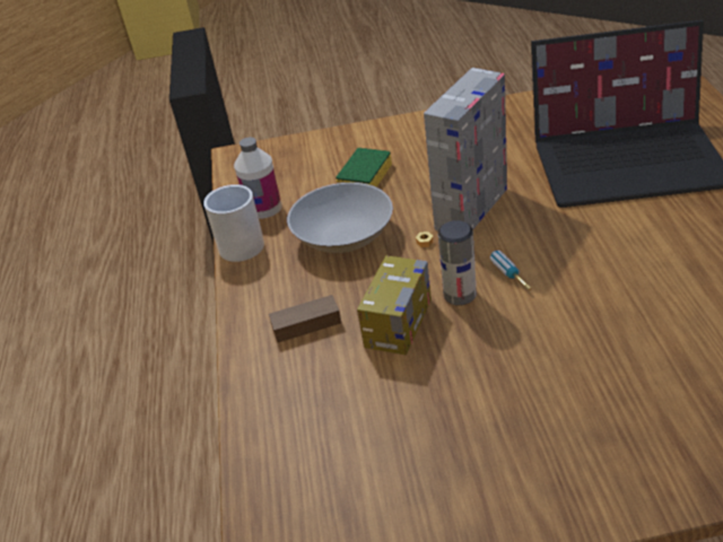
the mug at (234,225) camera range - 1.45 meters.
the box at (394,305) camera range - 1.23 meters.
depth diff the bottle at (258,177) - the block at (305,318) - 0.22 meters.
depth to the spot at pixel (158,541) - 2.07 meters.
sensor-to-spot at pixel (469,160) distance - 1.39 meters.
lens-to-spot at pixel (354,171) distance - 1.62 meters.
